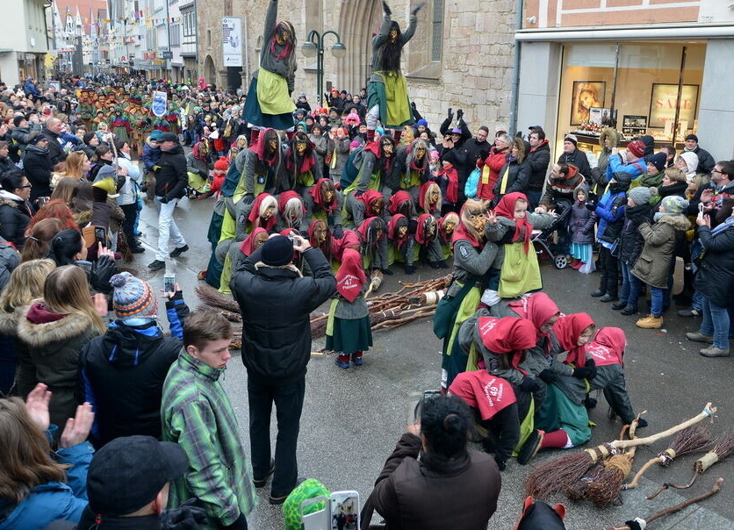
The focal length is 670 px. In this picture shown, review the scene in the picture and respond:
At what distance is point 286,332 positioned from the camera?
4086 mm

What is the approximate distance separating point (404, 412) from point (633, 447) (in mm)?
1786

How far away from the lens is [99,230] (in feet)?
24.1

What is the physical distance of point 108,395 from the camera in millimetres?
3352

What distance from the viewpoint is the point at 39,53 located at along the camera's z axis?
129ft

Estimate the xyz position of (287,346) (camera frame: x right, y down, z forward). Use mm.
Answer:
(-486, 496, 4111)

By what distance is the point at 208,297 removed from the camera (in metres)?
8.18

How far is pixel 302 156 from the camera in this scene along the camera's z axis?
30.1 feet

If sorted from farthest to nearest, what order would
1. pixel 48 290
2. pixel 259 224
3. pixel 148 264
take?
pixel 148 264, pixel 259 224, pixel 48 290

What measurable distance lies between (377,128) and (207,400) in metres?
8.21

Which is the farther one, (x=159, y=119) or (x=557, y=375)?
(x=159, y=119)

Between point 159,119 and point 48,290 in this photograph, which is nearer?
point 48,290

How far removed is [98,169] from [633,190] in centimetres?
709

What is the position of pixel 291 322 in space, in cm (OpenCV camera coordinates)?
(-46, 35, 408)

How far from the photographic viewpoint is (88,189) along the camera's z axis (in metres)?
7.59

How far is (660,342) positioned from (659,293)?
1.98 ft

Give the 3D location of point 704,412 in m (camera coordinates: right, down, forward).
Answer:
(2.66, 1.16, 5.35)

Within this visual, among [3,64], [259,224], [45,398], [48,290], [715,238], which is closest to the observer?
[45,398]

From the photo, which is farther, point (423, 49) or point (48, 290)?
point (423, 49)

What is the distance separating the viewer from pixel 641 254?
7525 mm

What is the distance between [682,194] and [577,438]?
12.8 ft

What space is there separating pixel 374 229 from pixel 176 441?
20.5 ft

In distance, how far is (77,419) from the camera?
303 centimetres
